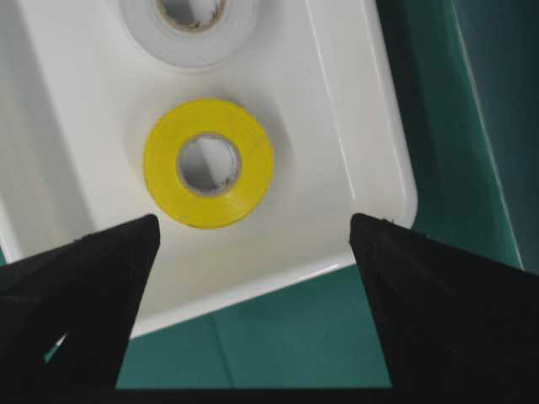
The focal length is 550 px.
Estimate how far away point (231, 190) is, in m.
0.311
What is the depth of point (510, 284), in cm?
9.5
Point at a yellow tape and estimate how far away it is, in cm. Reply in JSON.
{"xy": [208, 115], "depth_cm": 30.3}
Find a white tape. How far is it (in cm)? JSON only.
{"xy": [197, 44], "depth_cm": 29.6}
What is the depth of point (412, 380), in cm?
11.6
